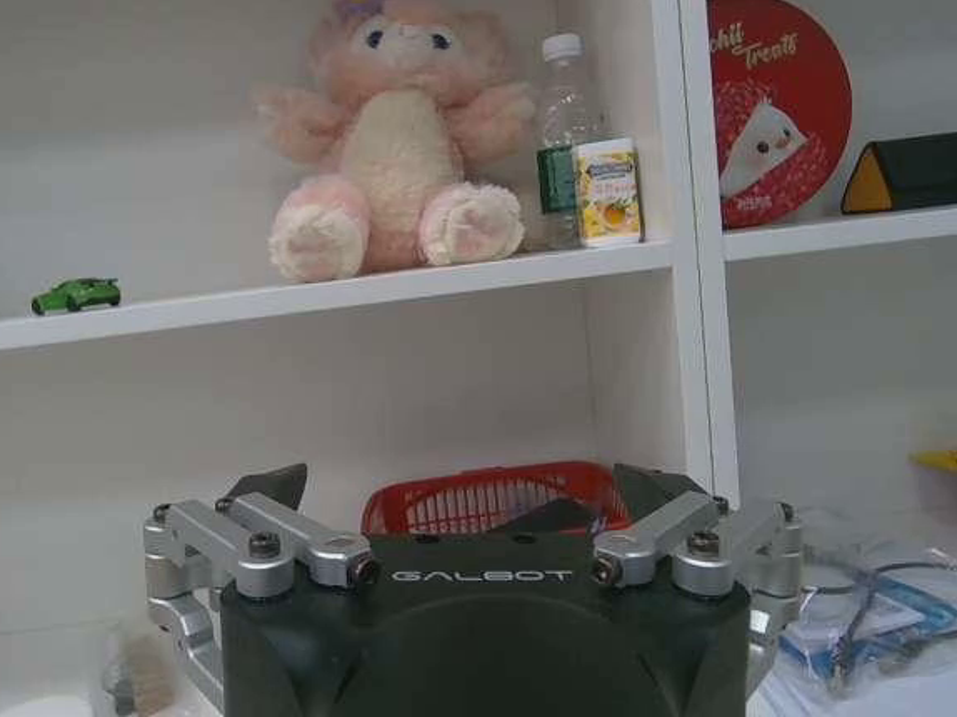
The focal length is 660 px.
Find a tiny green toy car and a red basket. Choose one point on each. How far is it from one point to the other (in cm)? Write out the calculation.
Tiny green toy car: pixel (75, 295), depth ~ 49.5 cm
Red basket: pixel (491, 502), depth ~ 70.9 cm
Difference in the image plane ~ 39.8 cm
Depth difference = 70.9 - 49.5 = 21.4 cm
Total distance = sqrt(difference in the image plane**2 + depth difference**2) = sqrt(39.8**2 + 21.4**2) = 45.2 cm
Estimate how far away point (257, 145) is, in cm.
67.1
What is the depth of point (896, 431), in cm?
73.8
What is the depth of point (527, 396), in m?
0.71
